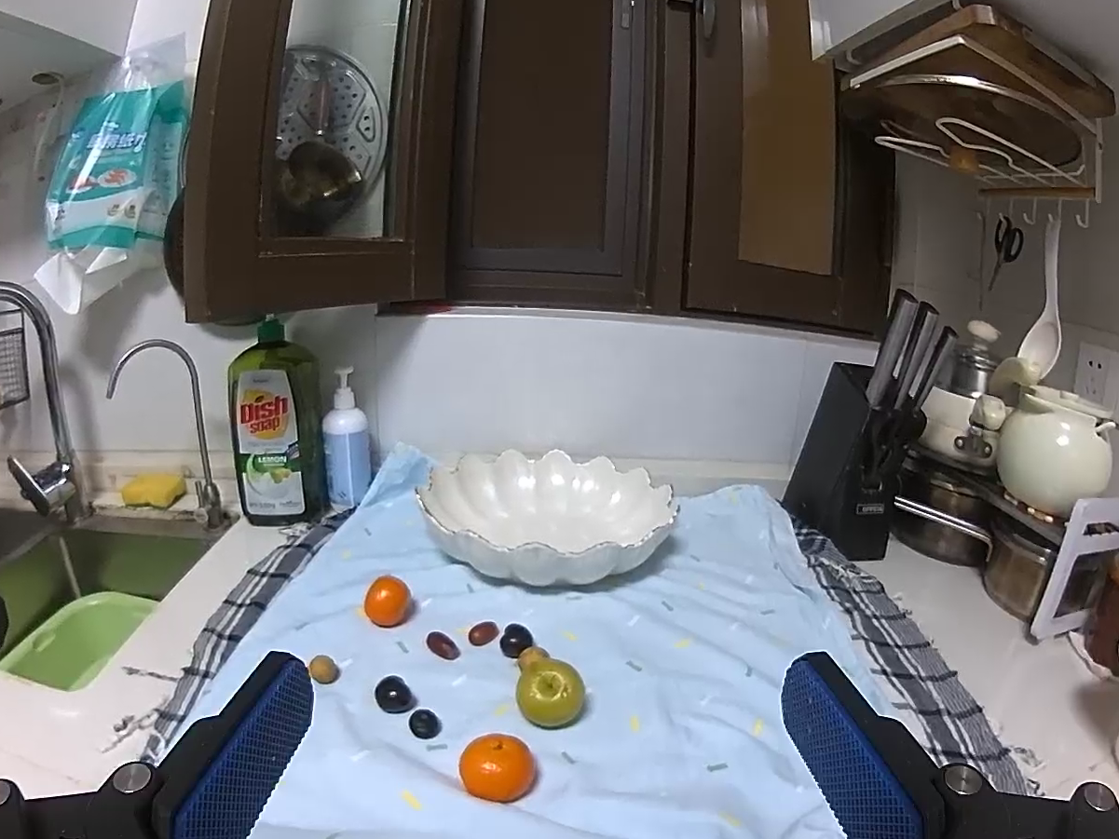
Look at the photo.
How wide should I open the fingers to get around the green apple at pixel (552, 694)?

I'd put it at 4.8 centimeters.

Tell me how far it is between the knife block at pixel (842, 492) and the green apple at pixel (552, 694).

Approximately 45.7 centimeters.

What is the distance between the light blue cloth at pixel (676, 832) and the white scalloped bowl at pixel (547, 520), measured point to point?

Somewhere around 45.8 centimeters.

